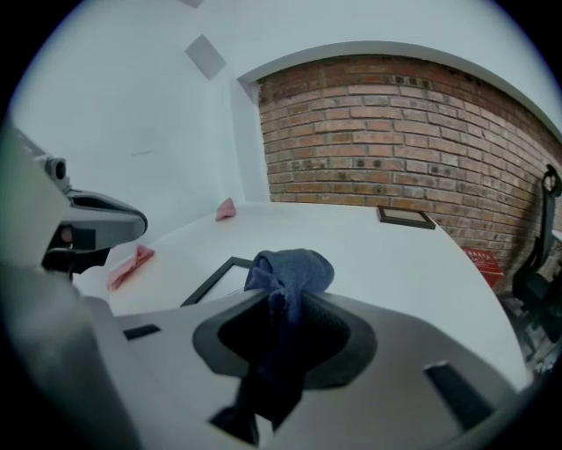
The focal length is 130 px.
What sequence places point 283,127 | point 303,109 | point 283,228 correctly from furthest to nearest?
point 283,127, point 303,109, point 283,228

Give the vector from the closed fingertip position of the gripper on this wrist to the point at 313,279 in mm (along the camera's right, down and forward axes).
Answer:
(31, -5, 4)

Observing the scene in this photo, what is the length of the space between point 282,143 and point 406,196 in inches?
26.47

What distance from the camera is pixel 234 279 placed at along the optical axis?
16.9 cm

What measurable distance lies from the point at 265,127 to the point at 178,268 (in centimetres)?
76.8

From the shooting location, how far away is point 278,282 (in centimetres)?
10.3

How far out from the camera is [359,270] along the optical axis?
17.0 centimetres

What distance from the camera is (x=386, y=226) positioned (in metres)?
0.272

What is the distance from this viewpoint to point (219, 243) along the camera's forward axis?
280 mm

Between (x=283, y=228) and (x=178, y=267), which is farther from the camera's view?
(x=283, y=228)

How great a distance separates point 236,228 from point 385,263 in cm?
34.1

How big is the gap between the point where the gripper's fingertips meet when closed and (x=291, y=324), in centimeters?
3.4

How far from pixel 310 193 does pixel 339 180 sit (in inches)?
6.49

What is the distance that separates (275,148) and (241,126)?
209 mm

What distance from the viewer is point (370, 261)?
0.182 m

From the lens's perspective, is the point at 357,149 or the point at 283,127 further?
the point at 283,127

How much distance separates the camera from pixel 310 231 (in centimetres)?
29.1

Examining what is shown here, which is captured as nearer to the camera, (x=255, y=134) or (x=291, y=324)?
(x=291, y=324)

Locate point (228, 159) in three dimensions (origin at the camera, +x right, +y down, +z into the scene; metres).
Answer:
(-0.278, -0.322, 0.583)

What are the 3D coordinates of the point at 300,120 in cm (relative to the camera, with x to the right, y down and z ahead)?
(7.7, -51.7, 55.5)

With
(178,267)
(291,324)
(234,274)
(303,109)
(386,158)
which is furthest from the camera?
(303,109)

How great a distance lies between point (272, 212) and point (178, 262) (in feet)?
1.010

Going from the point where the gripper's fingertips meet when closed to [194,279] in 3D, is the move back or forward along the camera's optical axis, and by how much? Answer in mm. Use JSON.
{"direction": "forward", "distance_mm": 73}

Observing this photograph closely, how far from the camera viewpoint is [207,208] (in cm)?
59.9

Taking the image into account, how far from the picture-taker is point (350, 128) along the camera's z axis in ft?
1.584

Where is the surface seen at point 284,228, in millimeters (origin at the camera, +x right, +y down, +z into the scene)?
(-1, 8, 323)

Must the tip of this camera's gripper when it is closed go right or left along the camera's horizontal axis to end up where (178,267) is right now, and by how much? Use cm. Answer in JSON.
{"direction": "left", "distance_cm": 20.0}
